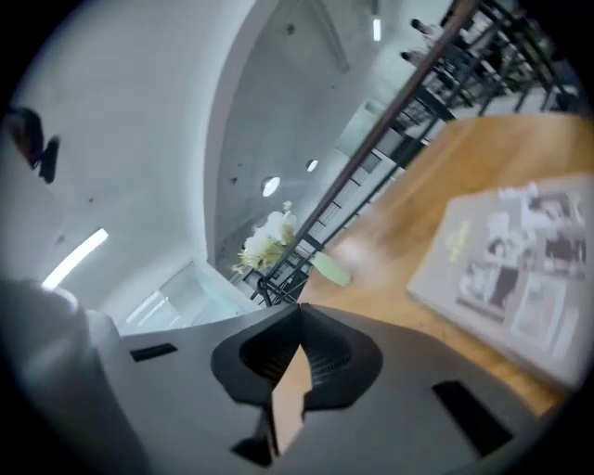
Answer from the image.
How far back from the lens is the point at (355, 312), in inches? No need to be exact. 11 inches
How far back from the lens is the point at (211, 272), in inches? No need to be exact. 96 inches
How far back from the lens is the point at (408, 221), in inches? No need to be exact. 12 inches
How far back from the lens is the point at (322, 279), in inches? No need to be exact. 24 inches
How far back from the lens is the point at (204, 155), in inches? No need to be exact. 42 inches
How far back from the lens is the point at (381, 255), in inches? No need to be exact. 13 inches
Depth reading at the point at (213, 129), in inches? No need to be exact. 37 inches
